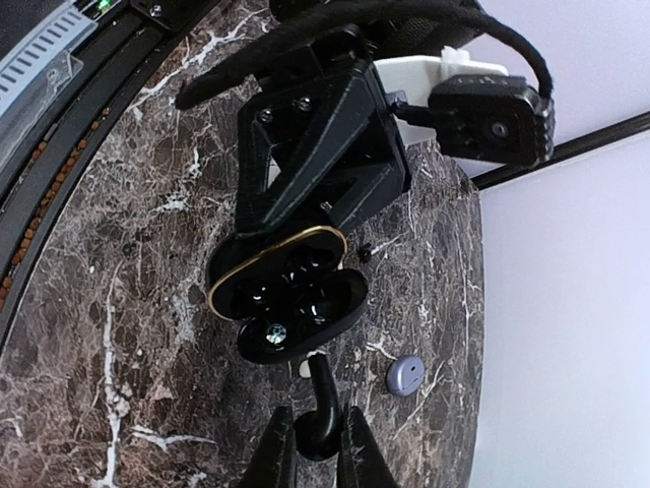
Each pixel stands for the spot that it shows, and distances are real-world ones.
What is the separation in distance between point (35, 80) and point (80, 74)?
1.70 inches

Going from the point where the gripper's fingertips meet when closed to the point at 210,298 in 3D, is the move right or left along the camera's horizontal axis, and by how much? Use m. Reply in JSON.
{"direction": "left", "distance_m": 0.037}

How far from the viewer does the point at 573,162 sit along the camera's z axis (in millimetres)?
652

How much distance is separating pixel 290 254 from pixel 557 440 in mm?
646

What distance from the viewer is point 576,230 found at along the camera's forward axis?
594 mm

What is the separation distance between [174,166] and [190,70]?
0.385 ft

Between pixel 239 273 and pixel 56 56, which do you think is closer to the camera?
pixel 239 273

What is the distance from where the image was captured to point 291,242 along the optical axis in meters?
0.11

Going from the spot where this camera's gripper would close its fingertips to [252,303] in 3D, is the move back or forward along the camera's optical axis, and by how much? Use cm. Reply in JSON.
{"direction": "forward", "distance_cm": 2.7}

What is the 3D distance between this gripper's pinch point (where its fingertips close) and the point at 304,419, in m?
0.01

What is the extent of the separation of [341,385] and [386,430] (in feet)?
0.34

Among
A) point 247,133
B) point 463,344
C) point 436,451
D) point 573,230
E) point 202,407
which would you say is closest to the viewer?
point 247,133

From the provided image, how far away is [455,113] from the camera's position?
0.434ft

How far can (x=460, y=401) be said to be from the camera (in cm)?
52.1

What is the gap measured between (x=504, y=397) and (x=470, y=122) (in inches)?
24.95

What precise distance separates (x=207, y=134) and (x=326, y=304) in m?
0.26

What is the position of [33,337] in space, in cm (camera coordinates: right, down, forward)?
(-19.4, 6.3, 17.9)

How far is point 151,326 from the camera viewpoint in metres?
0.24

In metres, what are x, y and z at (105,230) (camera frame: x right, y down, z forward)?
(-0.161, -0.011, 0.234)

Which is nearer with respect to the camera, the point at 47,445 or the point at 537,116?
the point at 537,116

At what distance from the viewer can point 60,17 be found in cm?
22.1

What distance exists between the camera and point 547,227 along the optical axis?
0.65 metres

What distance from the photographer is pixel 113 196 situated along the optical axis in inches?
9.56

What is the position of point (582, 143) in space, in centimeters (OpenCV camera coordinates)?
(63.0, -23.8, 62.9)

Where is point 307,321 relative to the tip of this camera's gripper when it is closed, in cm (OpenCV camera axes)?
(-0.3, -2.6, 2.4)

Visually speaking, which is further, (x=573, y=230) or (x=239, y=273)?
(x=573, y=230)

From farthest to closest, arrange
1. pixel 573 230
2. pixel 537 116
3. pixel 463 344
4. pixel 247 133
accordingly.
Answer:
pixel 573 230 > pixel 463 344 > pixel 247 133 > pixel 537 116
